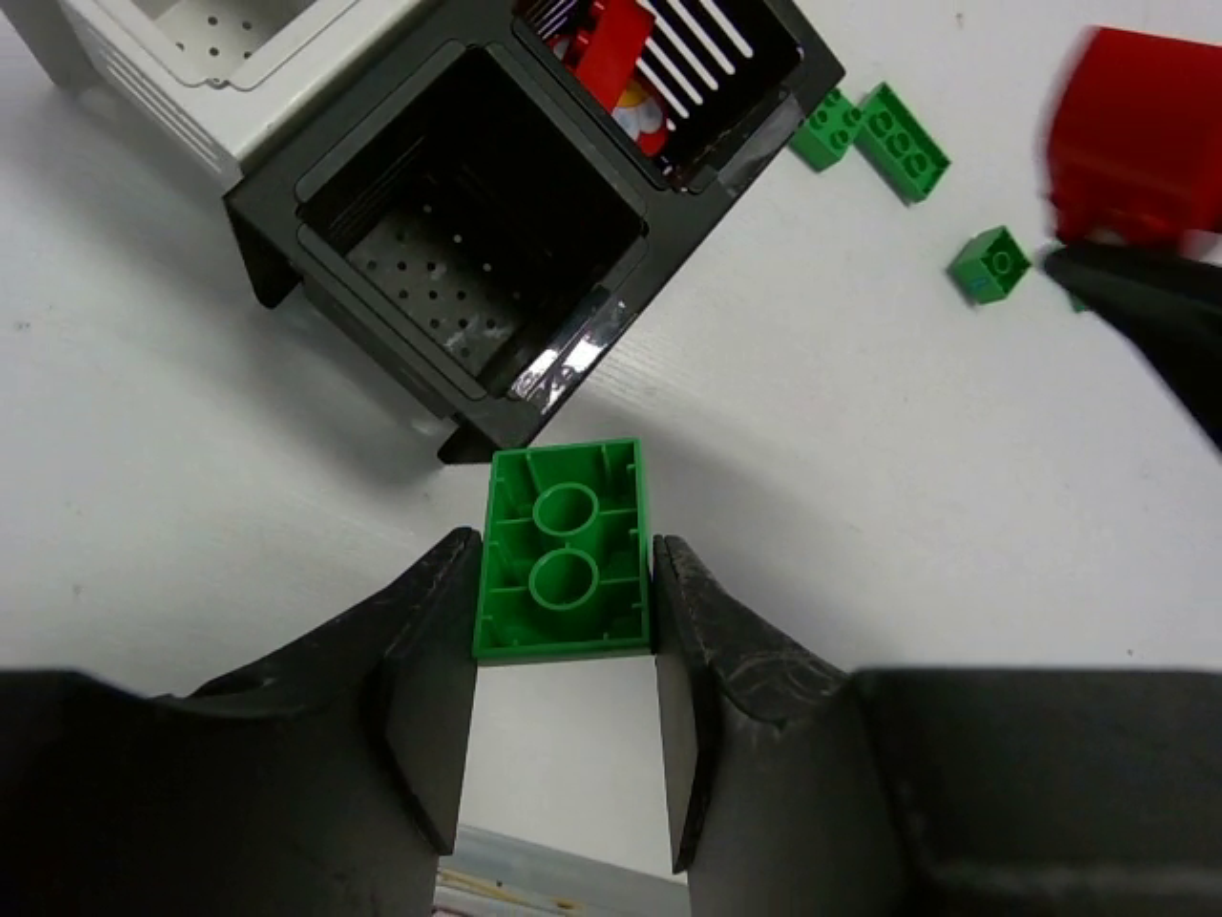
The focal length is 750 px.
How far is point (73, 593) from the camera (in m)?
0.295
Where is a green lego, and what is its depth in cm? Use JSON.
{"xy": [825, 134], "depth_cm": 40.0}
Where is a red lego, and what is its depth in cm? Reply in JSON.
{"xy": [1135, 134], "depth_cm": 14.4}
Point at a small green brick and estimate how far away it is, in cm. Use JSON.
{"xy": [990, 266], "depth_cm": 44.0}
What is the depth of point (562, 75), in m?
0.229
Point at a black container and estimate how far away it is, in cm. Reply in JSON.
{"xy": [461, 209], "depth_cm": 32.3}
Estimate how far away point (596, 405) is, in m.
0.373
